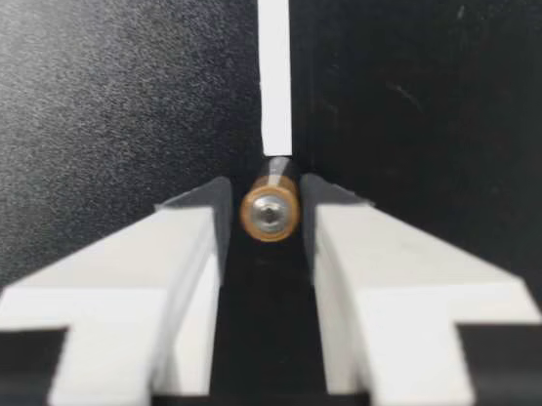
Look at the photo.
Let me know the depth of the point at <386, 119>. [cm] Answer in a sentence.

The distance between the lens and the point at <386, 119> is 19.3 centimetres.

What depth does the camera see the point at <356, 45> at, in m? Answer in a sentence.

The distance between the lens and the point at <356, 45> is 0.188 metres.

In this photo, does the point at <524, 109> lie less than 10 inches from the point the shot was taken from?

yes

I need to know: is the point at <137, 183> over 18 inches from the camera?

no

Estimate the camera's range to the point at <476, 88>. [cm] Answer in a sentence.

The camera sees the point at <476, 88> at a depth of 19.0 centimetres.

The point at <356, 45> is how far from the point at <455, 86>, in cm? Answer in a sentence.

Measured in 3D, the distance from the point at <455, 86> to the point at <356, 45> is 3.3 centimetres.

